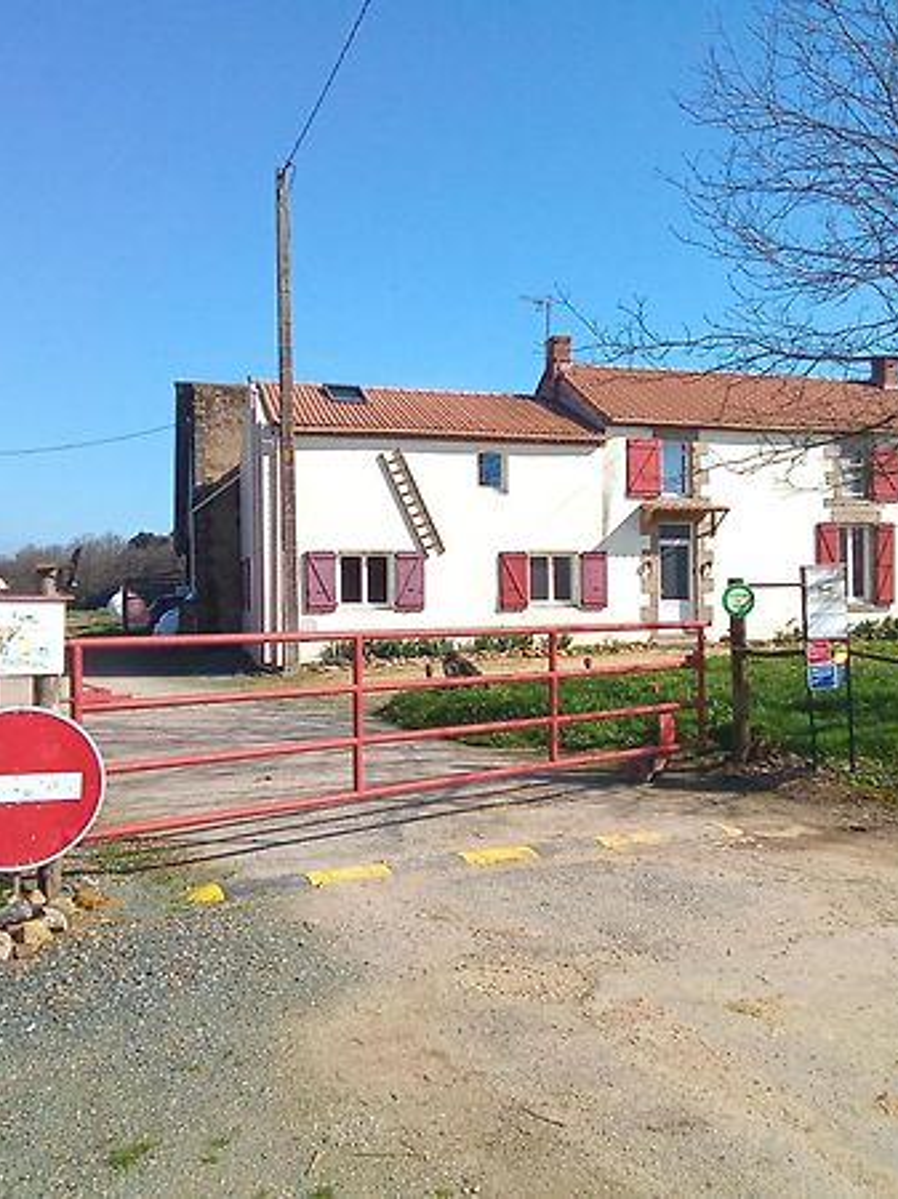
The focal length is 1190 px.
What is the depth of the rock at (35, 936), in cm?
510.5
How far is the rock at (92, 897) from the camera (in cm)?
579.5
